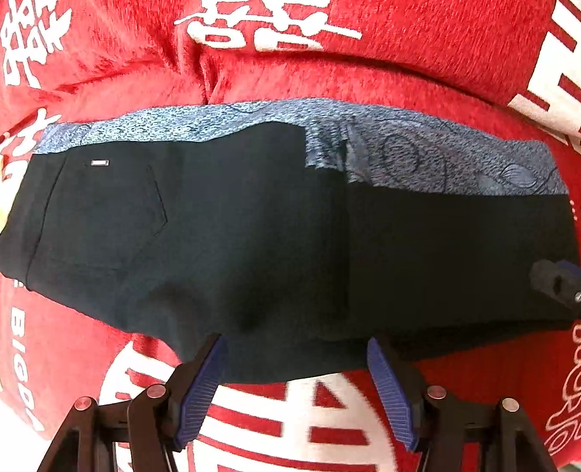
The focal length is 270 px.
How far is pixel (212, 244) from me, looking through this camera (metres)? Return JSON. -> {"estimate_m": 0.172}
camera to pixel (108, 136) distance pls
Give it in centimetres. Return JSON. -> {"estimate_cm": 19.8}
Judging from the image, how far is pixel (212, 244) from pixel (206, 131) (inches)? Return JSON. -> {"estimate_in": 4.1}
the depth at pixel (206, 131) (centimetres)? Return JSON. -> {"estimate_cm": 20.9}
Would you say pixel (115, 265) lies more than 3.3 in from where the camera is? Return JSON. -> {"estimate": true}
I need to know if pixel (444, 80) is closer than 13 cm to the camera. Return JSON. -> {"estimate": false}
